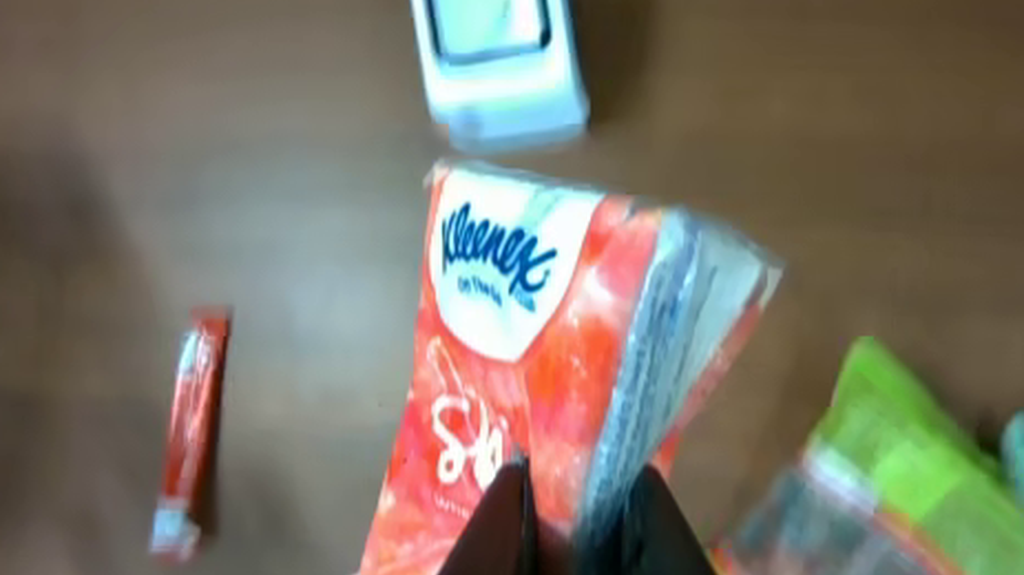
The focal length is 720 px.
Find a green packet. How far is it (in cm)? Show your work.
Position in the image: (932, 478)
Edge pixels: (912, 529), (986, 453)
Span in the image = sqrt((986 - 912)^2 + (529 - 453)^2) = 106 px
Physical span ≈ 5.3 cm
Depth = focal length * physical span / span in the image = 720 * 5.3 / 106 = 36.0 cm
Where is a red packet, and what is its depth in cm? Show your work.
Position in the image: (204, 341)
Edge pixels: (171, 560), (210, 311)
Span in the image = sqrt((210 - 171)^2 + (560 - 311)^2) = 252 px
Physical span ≈ 16.1 cm
Depth = focal length * physical span / span in the image = 720 * 16.1 / 252 = 46.0 cm
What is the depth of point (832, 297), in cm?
41.0
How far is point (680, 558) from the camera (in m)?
0.067
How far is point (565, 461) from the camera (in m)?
0.086
